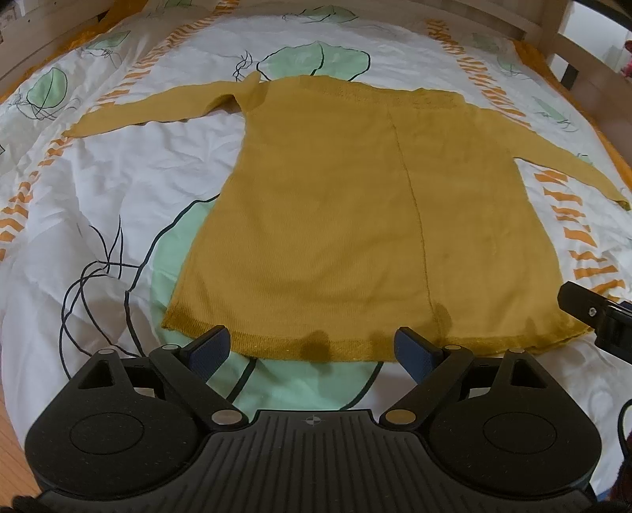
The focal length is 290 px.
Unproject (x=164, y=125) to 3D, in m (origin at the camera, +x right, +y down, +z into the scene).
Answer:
(-0.214, -0.199, 0.347)

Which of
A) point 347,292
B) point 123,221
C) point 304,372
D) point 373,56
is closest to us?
point 304,372

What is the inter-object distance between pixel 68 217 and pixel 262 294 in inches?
8.45

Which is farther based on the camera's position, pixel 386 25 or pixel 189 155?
pixel 386 25

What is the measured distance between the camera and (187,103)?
367 mm

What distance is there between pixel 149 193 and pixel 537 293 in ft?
1.361

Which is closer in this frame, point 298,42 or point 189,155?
point 189,155

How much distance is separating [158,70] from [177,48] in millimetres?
143

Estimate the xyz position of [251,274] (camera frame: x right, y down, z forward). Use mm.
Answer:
(-50, 7, 230)

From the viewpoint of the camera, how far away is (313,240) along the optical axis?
251 mm

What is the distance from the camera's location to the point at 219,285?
0.223 m

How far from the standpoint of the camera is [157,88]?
1.372 ft

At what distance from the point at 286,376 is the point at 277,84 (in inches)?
17.38

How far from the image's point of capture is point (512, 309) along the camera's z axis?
0.725 ft

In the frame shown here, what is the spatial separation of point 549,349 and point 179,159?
0.440 meters

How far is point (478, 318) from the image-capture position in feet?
0.710

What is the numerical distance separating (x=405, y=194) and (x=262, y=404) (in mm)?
236

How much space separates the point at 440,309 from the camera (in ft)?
0.721

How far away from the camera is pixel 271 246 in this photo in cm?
24.5

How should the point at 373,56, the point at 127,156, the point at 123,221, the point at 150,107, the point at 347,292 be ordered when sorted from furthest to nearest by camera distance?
1. the point at 373,56
2. the point at 150,107
3. the point at 127,156
4. the point at 123,221
5. the point at 347,292

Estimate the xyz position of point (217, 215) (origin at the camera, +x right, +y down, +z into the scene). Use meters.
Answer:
(-0.088, -0.045, 0.257)

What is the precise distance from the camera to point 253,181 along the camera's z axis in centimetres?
28.7

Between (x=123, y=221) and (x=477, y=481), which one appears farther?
(x=123, y=221)
